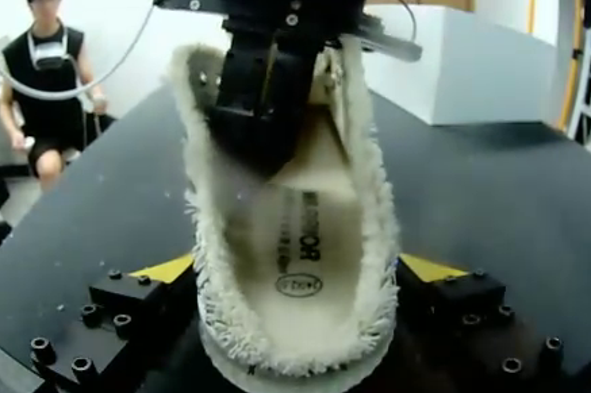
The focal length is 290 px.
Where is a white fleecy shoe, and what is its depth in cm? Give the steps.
Position in the image: (296, 246)
Opposite edges: (196, 230), (393, 207)
Apparent size = sqrt((393 - 196)**2 + (230 - 207)**2) = 198 px
Actual size ~ 7.5 cm
Depth = focal length * actual size / apparent size = 290 * 7.5 / 198 = 11.0 cm
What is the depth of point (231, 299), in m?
0.081
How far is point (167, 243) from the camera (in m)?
0.145
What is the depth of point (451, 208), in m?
0.176
